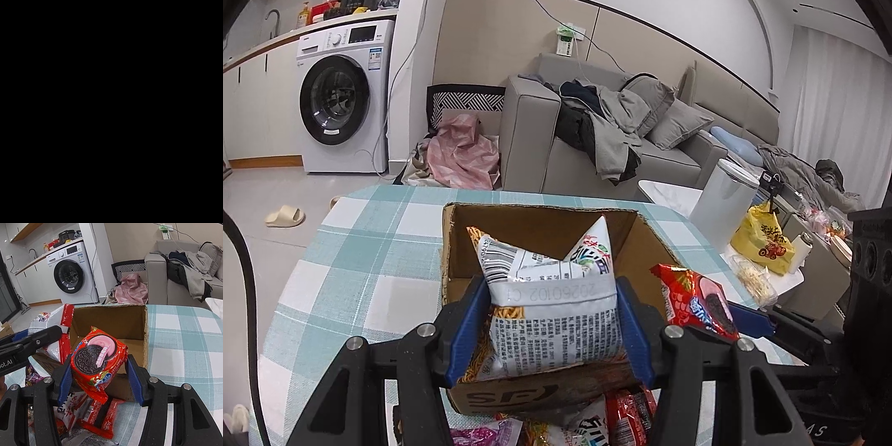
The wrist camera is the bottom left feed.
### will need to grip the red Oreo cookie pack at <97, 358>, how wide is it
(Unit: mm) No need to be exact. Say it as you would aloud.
forty-four millimetres

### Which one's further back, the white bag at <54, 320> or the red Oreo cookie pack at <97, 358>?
the white bag

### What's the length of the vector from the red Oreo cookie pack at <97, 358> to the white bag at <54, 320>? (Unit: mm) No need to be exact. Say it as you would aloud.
eighty-eight millimetres

